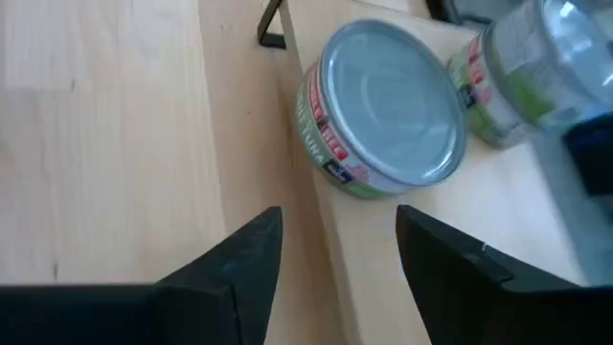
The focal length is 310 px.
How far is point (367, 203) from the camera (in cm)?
15.7
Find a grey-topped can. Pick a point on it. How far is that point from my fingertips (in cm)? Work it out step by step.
Where the fingertips would meet: pixel (335, 226), depth ≈ 10.9 cm
Grey-topped can: pixel (381, 119), depth ≈ 13.6 cm
Forward = object depth - fingertip depth = 13.6 - 10.9 = 2.7 cm
Right of the fingertips ≈ 2.3 cm
Down from the fingertips ≈ -4.2 cm
Total distance = √(forward² + right² + down²) = √(2.7² + 2.3² + (-4.2)²) = 5.5 cm
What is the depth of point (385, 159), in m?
0.129
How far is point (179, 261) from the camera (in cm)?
15.0
